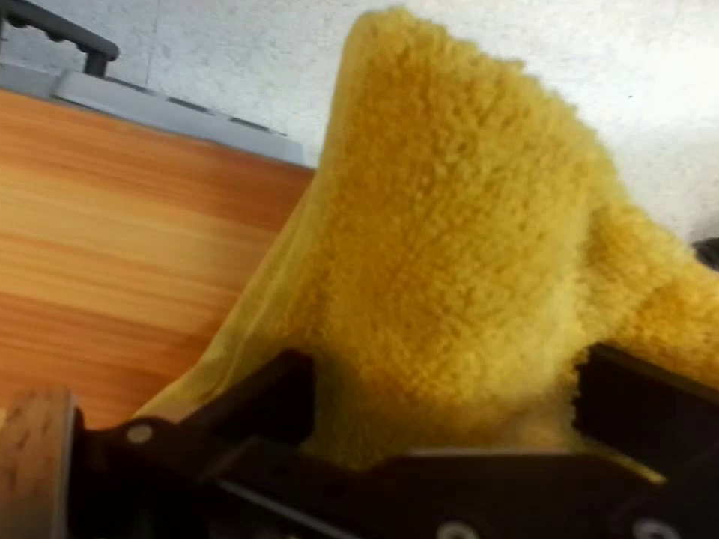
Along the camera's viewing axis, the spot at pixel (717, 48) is 69.3 cm out.
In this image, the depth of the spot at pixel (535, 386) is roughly 12.9 cm.
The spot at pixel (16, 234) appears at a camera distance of 12.3 cm.
